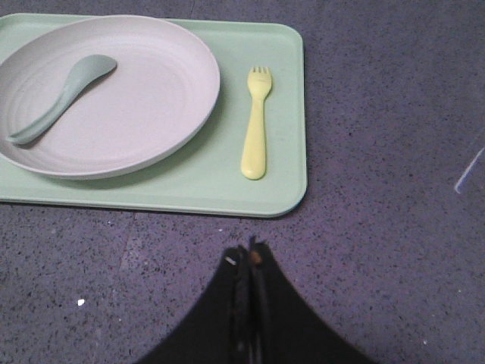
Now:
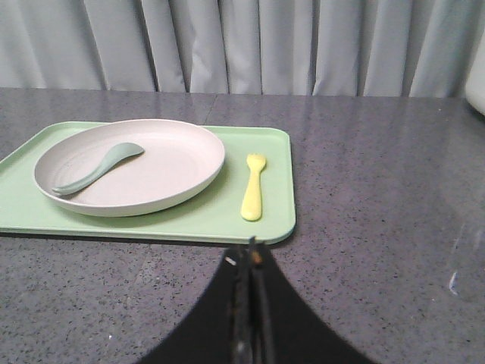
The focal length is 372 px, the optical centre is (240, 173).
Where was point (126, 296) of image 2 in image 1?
[111, 288]
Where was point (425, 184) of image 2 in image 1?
[466, 116]
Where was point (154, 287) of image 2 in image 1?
[143, 276]
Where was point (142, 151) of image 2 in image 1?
[116, 65]
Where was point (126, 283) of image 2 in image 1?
[109, 270]
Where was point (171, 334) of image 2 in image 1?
on the gripper
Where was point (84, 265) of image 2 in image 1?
[59, 243]
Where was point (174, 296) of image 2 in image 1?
[166, 287]
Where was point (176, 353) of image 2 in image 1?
on the gripper
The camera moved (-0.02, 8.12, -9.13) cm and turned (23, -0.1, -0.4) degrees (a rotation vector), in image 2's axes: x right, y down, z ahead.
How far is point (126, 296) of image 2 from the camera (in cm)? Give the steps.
In image 1: (111, 288)
Lens distortion: small
Without the rotation = (111, 288) rotated by (-23, 0.1, 0.4) degrees = (78, 486)
Parallax in y = 486 - 296 = 190 px
Pixels from centre = 486 - 173 = 313 px
Depth = (focal length · move down - pixels from centre · move ahead) / parallax = (372 · 8.12 - 313 · (-9.13)) / 190 = (3020.64 - (-2857.69)) / 190 = 5878.33 / 190 = 30.9 cm
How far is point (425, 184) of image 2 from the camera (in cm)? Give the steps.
In image 1: (466, 116)
Lens distortion: small
Without the rotation = (466, 116) rotated by (-23, 0.1, 0.4) degrees = (471, 269)
Parallax in y = 269 - 184 = 85 px
Pixels from centre = 269 - 173 = 96 px
Depth = (focal length · move down - pixels from centre · move ahead) / parallax = (372 · 8.12 - 96 · (-9.13)) / 85 = (3020.64 - (-876.48)) / 85 = 3897.12 / 85 = 45.8 cm
